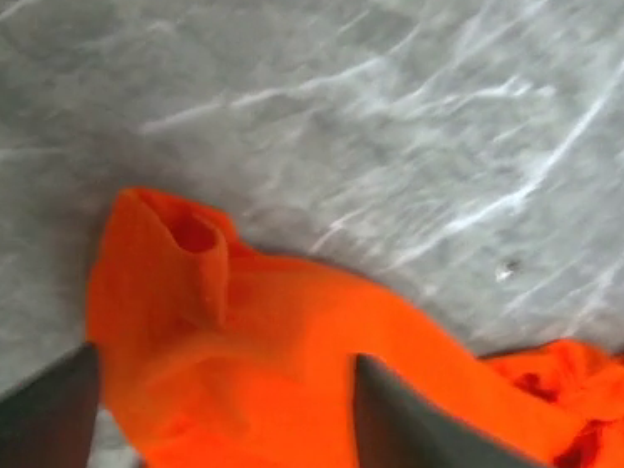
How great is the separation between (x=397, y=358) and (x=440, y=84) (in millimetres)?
104

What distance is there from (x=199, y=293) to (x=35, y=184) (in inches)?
2.14

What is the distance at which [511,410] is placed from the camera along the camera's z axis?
1.096 ft

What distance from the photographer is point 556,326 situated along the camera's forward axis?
368mm

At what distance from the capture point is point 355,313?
240 mm

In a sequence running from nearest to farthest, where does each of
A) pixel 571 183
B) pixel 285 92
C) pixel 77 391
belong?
pixel 77 391 → pixel 285 92 → pixel 571 183

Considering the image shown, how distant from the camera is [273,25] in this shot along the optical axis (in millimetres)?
192

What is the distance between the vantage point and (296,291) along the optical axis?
8.79 inches

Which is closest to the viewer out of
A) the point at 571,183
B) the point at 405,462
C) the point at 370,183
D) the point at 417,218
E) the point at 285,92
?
the point at 405,462

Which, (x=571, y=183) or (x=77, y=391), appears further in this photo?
(x=571, y=183)

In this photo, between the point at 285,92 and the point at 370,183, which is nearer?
the point at 285,92

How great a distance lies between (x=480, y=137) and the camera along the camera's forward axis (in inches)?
10.29

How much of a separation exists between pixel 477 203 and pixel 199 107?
0.136 metres

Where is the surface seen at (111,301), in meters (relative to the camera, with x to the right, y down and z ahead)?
(-0.059, 0.020, 0.186)

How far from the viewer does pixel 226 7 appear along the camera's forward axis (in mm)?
182

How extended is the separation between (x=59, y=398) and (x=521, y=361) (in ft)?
0.919

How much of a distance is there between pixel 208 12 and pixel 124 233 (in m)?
0.064

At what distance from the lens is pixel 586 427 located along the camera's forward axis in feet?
1.276

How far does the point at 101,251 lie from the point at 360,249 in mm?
104

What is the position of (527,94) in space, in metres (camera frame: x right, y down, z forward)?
(0.082, -0.053, 0.264)

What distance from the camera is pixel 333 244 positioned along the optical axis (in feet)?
0.809

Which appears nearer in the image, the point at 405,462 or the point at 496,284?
the point at 405,462

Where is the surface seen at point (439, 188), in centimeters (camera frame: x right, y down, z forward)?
(4.9, -1.7, 26.3)
